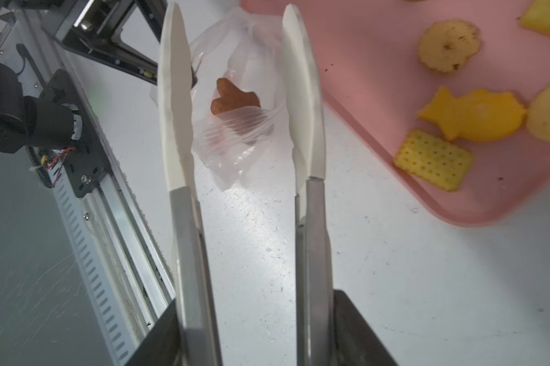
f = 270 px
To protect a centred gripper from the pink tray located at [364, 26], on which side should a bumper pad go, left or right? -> right
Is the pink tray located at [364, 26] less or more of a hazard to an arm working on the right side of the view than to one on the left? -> more
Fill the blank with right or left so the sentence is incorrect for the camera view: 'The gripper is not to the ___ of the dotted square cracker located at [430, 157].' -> left
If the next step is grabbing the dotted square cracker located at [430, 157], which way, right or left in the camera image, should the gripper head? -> right
